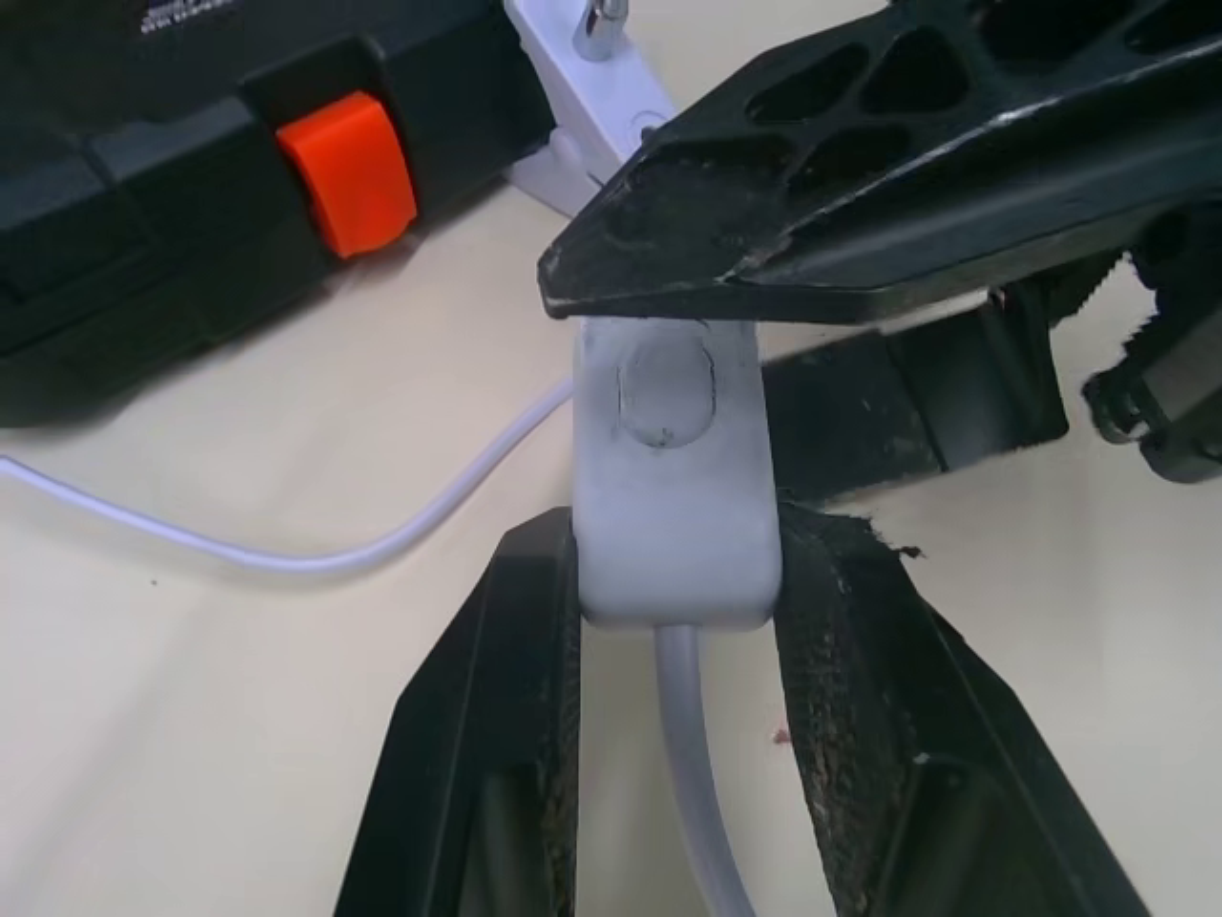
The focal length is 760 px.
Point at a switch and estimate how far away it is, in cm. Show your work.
Location: (671, 470)
Opposite edges: (573, 473), (770, 473)
Size in the image = 770 - 573 = 197 px
Actual size ≈ 2.3 cm
Distance from the camera = focal length × actual size / size in the image = 760 × 2.3 / 197 = 8.9 cm
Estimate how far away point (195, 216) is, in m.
0.193
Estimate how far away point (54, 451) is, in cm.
21.3
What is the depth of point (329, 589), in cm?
18.3
